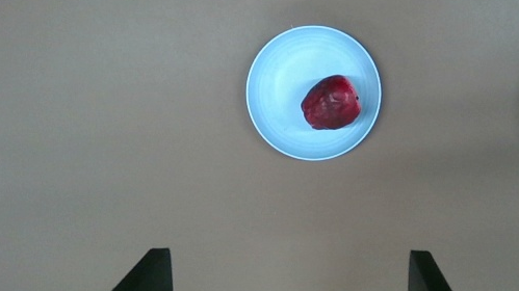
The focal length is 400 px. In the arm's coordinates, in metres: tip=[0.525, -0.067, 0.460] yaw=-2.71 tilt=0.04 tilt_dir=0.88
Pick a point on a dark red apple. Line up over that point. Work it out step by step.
Dark red apple: pixel (331, 107)
Going straight down, the gripper lands at: (318, 131)
Error right in the picture ≈ 0.020 m
Error up in the picture ≈ 0.040 m
Picture right, in the arm's axes = (cos(yaw), sin(yaw)) = (cos(-2.71), sin(-2.71)) = (-0.908, -0.418)
Picture up, in the arm's axes = (-sin(yaw), cos(yaw)) = (0.418, -0.908)
Move = error right * picture right + error up * picture up = 0.020 * (-0.908, -0.418) + 0.040 * (0.418, -0.908) = (-0.001, -0.045) m
Target = tip + move = (0.525, -0.067) + (-0.001, -0.045) = (0.524, -0.112) m
Length of the move = sqrt((-0.001)^2 + (-0.045)^2) = 0.045 m
Lined up before moving (within 0.02 m)? 0.045 >= 0.02, so no
